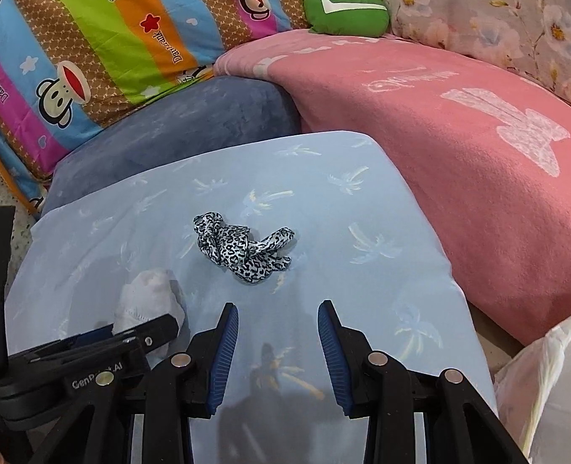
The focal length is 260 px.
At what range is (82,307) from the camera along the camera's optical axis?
8.43 inches

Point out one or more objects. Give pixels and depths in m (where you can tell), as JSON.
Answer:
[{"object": "sock", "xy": [149, 292], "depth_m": 0.165}, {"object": "monkey-print pillow", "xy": [77, 50]}, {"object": "floral sheet", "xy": [506, 15]}, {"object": "white plastic bag", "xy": [561, 386]}, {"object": "pink blanket", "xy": [444, 142], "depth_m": 0.271}, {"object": "grey-blue cushion", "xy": [175, 125], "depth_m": 0.539}]

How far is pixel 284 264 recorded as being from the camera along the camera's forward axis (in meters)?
0.209

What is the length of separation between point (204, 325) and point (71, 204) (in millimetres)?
442

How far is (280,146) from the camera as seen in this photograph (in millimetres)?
341

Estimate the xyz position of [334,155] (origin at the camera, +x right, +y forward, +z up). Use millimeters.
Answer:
(60, 306, 93)

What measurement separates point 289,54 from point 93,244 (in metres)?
0.645

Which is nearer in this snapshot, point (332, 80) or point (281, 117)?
point (332, 80)

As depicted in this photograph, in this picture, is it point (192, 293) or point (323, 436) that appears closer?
point (323, 436)

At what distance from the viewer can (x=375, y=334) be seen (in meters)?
0.160

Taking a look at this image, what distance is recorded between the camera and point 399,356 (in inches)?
5.74

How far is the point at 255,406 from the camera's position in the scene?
0.459 ft

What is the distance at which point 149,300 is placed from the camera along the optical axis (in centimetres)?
16.1

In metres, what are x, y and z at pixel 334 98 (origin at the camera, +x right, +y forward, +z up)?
(0.090, 0.424, 0.243)

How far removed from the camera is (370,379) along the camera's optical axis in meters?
0.071

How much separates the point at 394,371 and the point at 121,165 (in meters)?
0.603

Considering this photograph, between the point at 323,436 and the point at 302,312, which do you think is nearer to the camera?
the point at 323,436

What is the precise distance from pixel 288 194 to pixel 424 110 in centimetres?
22.4
